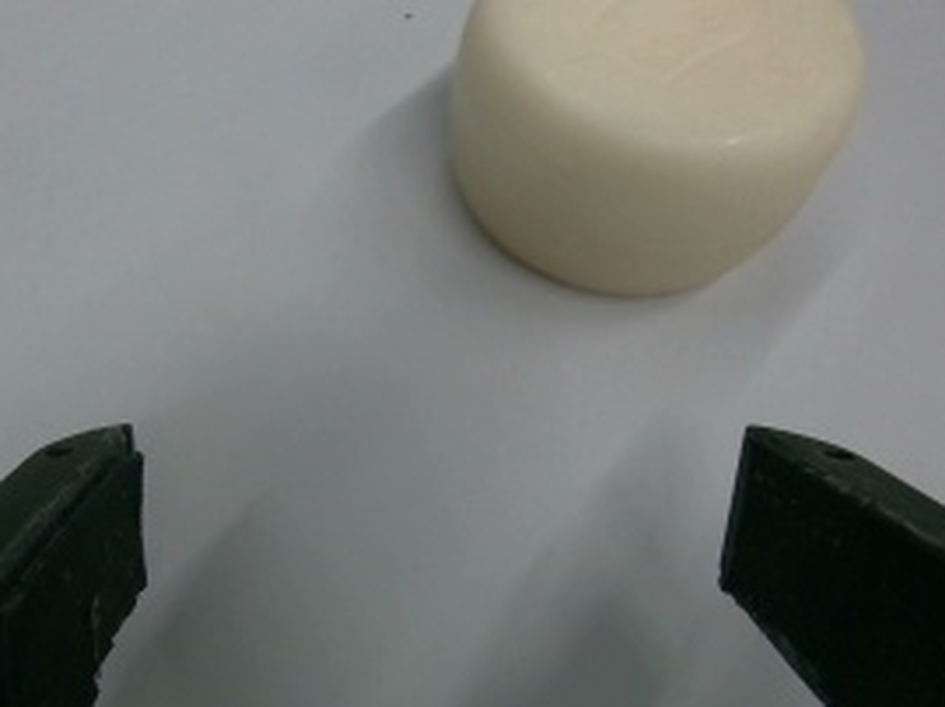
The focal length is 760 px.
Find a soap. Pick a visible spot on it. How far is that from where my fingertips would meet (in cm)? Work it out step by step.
Where the fingertips would meet: at (432, 470), depth ≈ 11.4 cm
Soap: at (652, 138), depth ≈ 10.9 cm
Forward = object depth − fingertip depth = 10.9 − 11.4 = -0.5 cm
Right of the fingertips ≈ 3.1 cm
Down from the fingertips ≈ -4.8 cm
Distance = √(forward² + right² + down²) = √((-0.5)² + 3.1² + (-4.8)²) = 5.7 cm
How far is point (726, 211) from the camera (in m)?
0.114
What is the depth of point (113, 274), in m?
0.142
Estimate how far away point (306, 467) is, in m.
0.128
